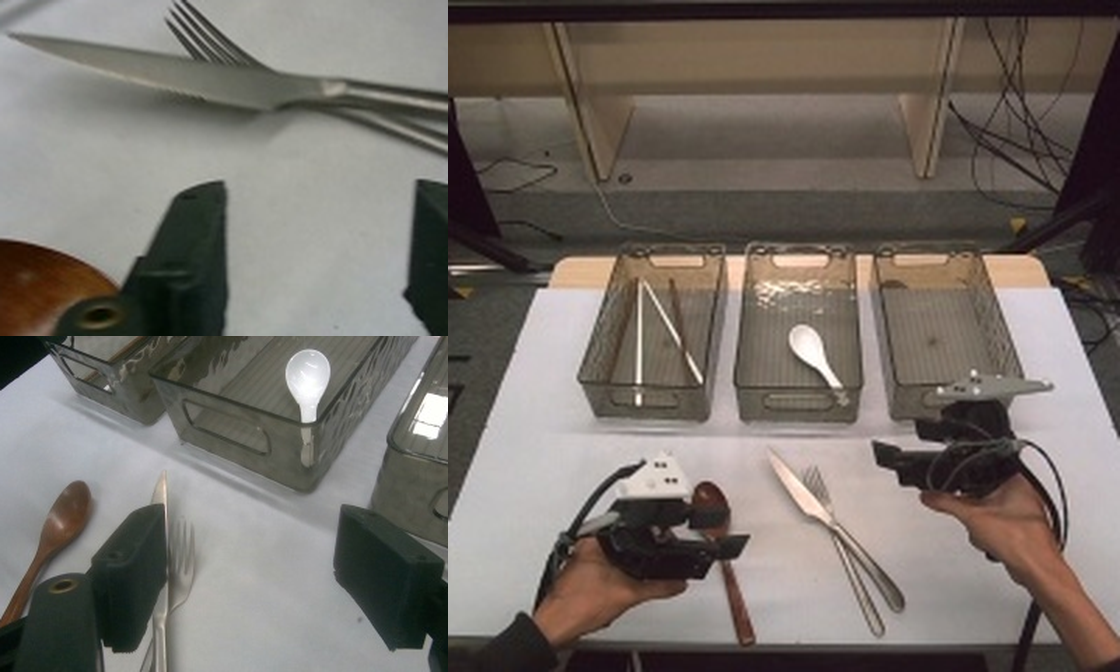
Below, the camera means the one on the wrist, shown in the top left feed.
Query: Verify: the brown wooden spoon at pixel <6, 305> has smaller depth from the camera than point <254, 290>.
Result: Yes
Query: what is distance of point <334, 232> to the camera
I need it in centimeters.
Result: 19.7 centimeters
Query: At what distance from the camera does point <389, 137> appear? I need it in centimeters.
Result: 22.5 centimeters
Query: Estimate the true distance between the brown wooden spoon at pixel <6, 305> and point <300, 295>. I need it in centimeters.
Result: 9.0 centimeters
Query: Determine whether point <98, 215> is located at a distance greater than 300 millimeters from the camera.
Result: No
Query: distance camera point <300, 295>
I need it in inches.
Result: 7.1 inches
